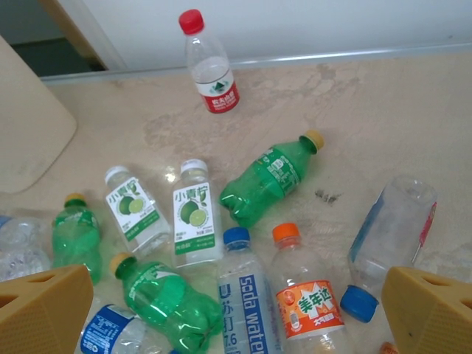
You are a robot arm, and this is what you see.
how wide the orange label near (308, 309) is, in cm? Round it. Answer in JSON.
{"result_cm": 5}
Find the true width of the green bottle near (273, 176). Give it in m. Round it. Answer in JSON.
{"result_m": 0.06}
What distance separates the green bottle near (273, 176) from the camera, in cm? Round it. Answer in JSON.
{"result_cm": 36}
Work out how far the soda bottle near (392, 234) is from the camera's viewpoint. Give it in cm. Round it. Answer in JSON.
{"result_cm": 29}
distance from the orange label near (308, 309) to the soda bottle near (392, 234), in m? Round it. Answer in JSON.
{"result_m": 0.11}
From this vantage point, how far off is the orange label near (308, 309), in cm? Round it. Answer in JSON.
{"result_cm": 27}
